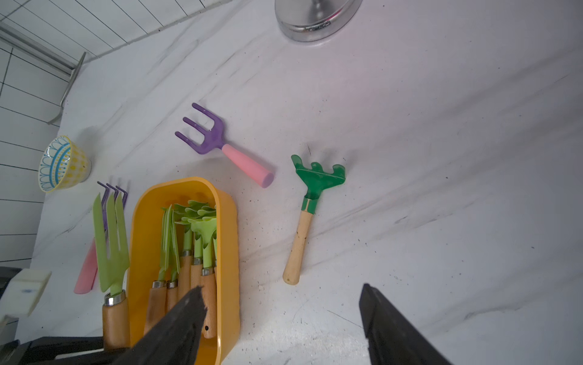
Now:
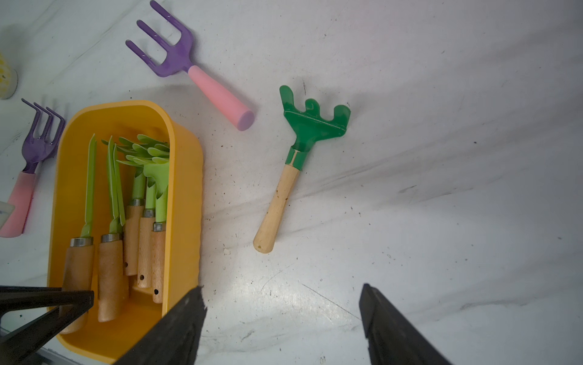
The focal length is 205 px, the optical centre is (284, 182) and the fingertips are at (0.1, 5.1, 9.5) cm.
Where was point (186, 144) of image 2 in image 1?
[225, 203]
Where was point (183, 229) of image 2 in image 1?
[228, 270]
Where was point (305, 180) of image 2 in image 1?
[318, 221]
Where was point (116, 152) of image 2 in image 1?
[174, 215]
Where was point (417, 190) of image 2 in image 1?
[408, 219]
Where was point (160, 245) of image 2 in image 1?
[208, 286]
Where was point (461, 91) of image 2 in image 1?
[427, 140]
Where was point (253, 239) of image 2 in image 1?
[283, 274]
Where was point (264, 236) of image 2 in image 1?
[291, 271]
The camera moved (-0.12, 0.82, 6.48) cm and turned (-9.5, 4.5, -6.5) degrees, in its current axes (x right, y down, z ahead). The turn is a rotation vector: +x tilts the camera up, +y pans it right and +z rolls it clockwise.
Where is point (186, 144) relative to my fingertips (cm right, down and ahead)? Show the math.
Match in image 1: (225, 203)
Lens distortion: small
With the camera's turn undone = (225, 203) rotated by (9.5, -4.5, 6.5) degrees = (207, 161)
Disparity in x = 207 - 186 = 21 px
Pixels from centre = 207 - 284 = -77 px
Depth = (focal length × move right - pixels from centre × move ahead) / disparity = (205 × (-0.12) - (-77) × 6.48) / 21 = (-24.6 - (-498.96)) / 21 = 474.36 / 21 = 22.6 cm
Right of the camera ≈ -10.9 cm
Down from the camera ≈ -3.9 cm
Offset = (right, down, depth) - fingertips = (-10.9, -3.9, 22.6) - (0.1, 5.1, 9.5) = (-11.0, -9.0, 13.1) cm
If I closed now, would that point be between the fingertips? no
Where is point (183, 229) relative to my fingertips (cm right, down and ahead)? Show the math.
Match in image 1: (228, 270)
Lens distortion: small
With the camera's turn undone = (228, 270) rotated by (9.5, -4.5, 6.5) degrees = (206, 226)
Disparity in x = 206 - 183 = 23 px
Pixels from centre = 206 - 284 = -78 px
Depth = (focal length × move right - pixels from centre × move ahead) / disparity = (205 × (-0.12) - (-78) × 6.48) / 23 = (-24.6 - (-505.44)) / 23 = 480.84 / 23 = 20.9 cm
Right of the camera ≈ -10.4 cm
Down from the camera ≈ 4.5 cm
Offset = (right, down, depth) - fingertips = (-10.4, 4.5, 20.9) - (0.1, 5.1, 9.5) = (-10.5, -0.6, 11.4) cm
If I closed now, would that point be between the fingertips? no
